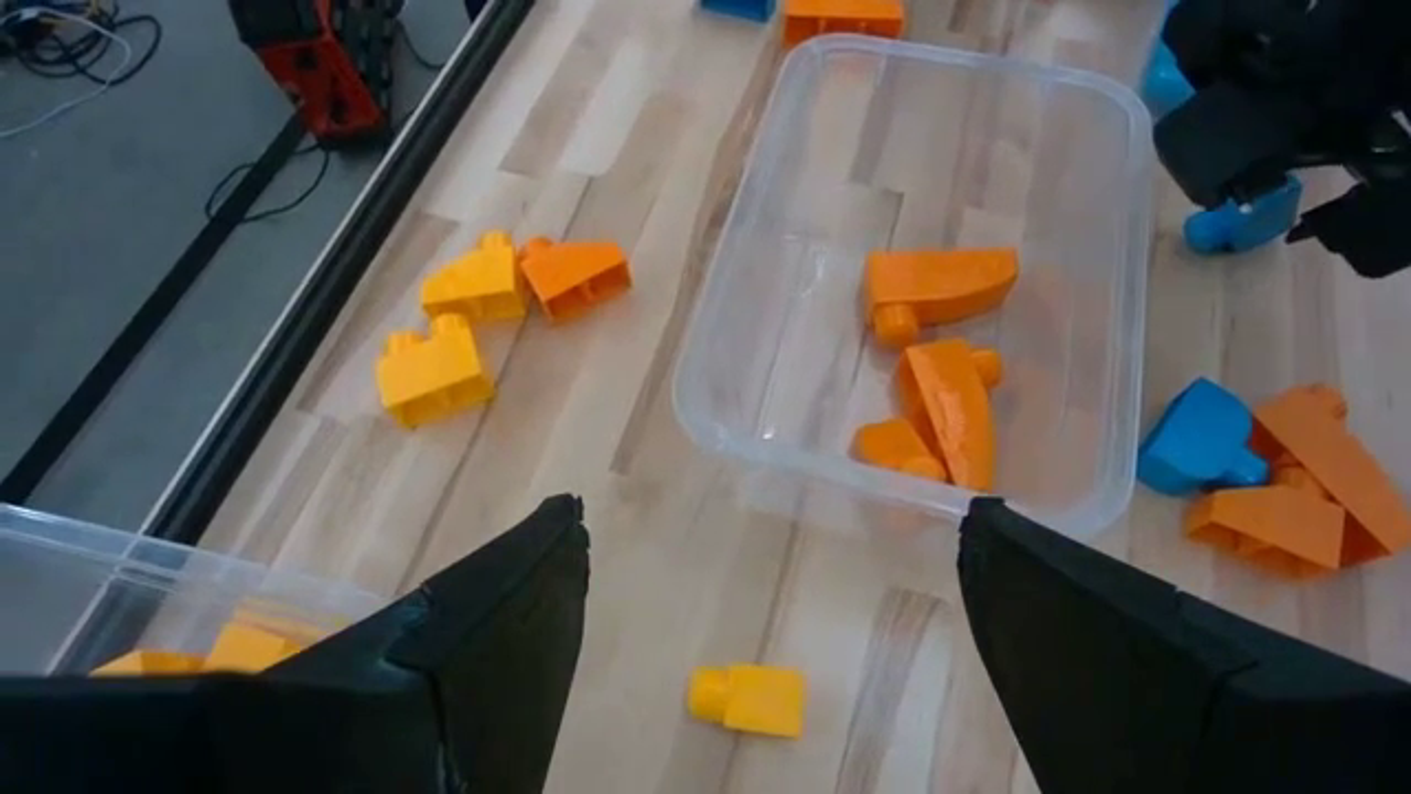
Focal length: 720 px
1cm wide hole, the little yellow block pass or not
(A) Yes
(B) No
(B) No
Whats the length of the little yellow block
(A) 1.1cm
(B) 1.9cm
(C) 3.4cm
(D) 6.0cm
(D) 6.0cm
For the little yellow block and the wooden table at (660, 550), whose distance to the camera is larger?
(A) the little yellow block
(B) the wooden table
(B) the wooden table
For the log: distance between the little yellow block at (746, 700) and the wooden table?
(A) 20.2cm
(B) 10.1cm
(B) 10.1cm
